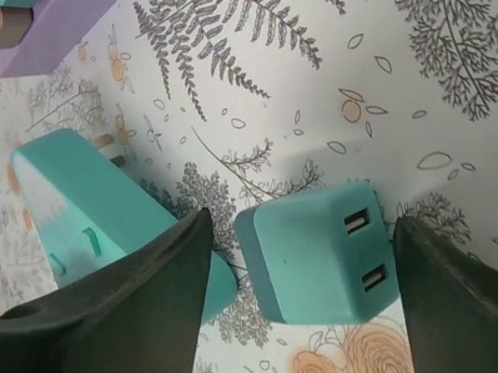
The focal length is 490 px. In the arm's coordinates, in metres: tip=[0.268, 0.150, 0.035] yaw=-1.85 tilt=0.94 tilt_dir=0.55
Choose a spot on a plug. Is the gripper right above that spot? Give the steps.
Plug: pixel (318, 271)
Spot straight below the gripper: (302, 225)
Offset right in the image ≈ 0.008 m
Offset up in the image ≈ -0.011 m
Image right, in the arm's axes = (cos(yaw), sin(yaw)) = (cos(-1.85), sin(-1.85)) = (-0.276, -0.961)
Image up, in the arm's axes = (-sin(yaw), cos(yaw)) = (0.961, -0.276)
Move = offset right * image right + offset up * image up = 0.008 * (-0.276, -0.961) + (-0.011) * (0.961, -0.276) = (-0.013, -0.005) m
New position = tip + move = (0.268, 0.150) + (-0.013, -0.005) = (0.255, 0.145) m
Length of the move = sqrt((-0.013)^2 + (-0.005)^2) = 0.014 m
Lined up (within 0.02 m)? 0.014 < 0.02, so yes
